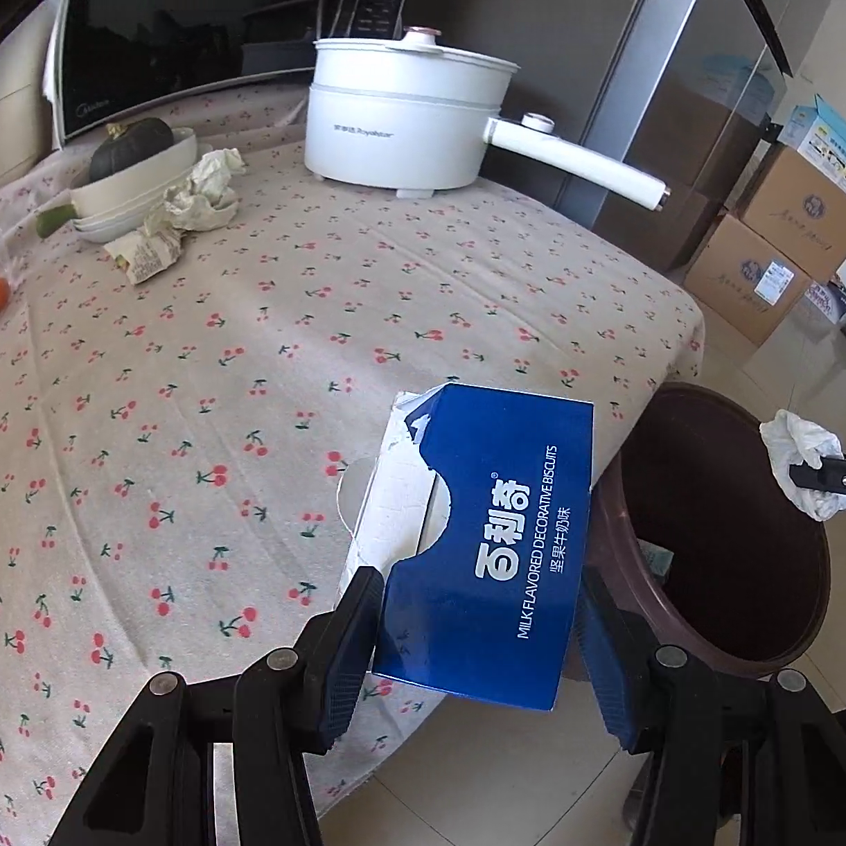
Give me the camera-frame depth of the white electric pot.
30.1 cm
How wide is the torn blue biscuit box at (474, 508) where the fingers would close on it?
6.2 cm
